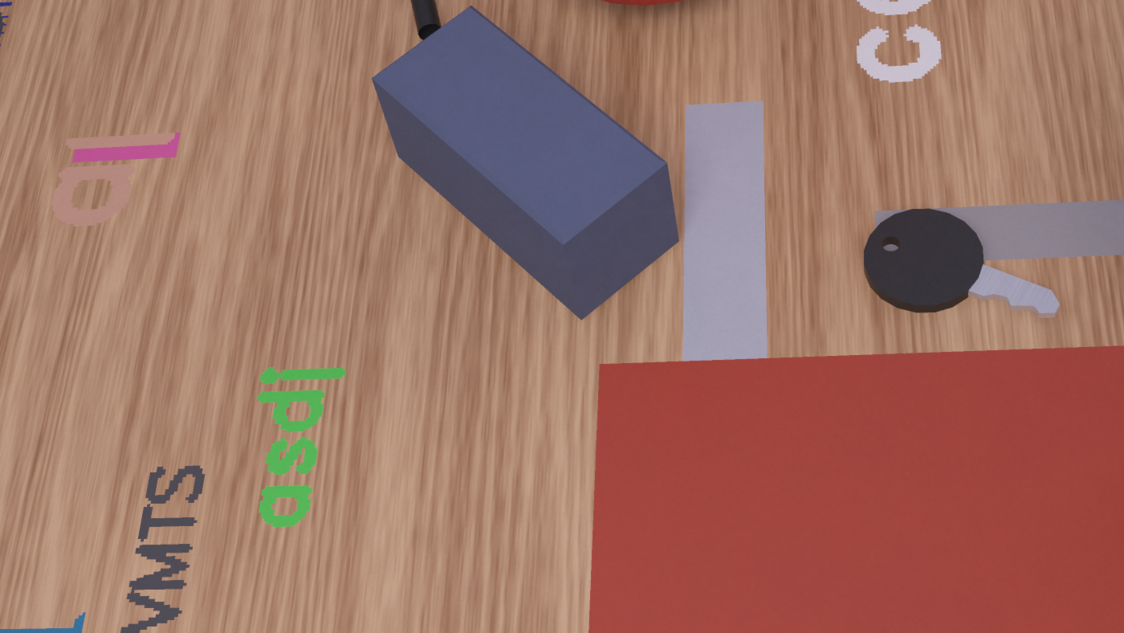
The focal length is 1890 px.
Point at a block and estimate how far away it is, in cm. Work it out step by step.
Position in the image: (529, 161)
Endpoints: (410, 50), (650, 264)
Size in pixels = √((650 - 410)² + (264 - 50)²) = 322 px
Real size ≈ 7.5 cm
Depth = focal length × real size / size in pixels = 1890 × 7.5 / 322 = 44.0 cm
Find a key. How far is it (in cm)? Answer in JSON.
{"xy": [942, 267], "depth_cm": 41.8}
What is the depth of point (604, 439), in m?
0.41
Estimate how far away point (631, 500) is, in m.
0.40
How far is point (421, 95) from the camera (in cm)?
42.9
